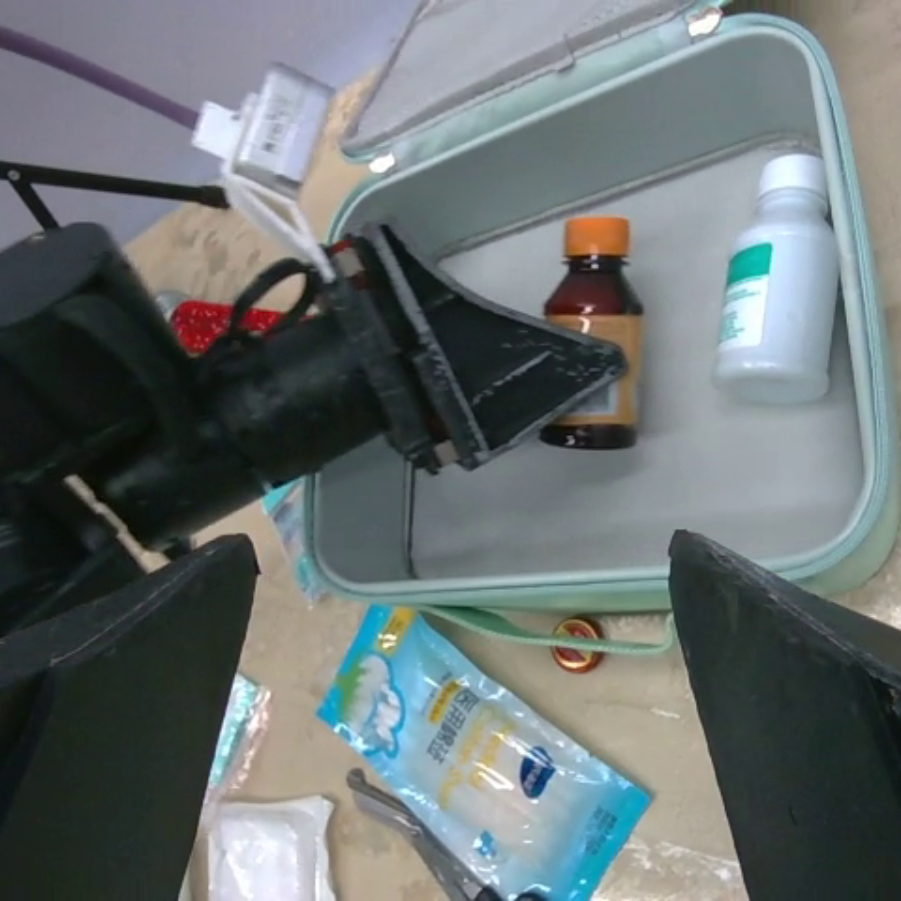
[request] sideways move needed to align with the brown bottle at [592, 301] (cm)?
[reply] That's 5.6 cm right.
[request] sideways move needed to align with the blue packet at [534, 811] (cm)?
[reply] That's 3.4 cm right.
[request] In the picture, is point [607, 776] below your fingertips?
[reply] Yes.
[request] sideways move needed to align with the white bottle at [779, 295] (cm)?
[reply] That's 12.5 cm right.
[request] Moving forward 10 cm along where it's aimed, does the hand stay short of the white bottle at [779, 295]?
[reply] Yes
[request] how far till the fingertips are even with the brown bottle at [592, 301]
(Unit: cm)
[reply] That'd be 17.1 cm.
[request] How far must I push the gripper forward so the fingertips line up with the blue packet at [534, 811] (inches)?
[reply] About 0.4 in along the axis.
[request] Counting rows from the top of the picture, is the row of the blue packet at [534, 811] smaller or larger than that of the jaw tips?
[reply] The row number is larger for the blue packet at [534, 811].
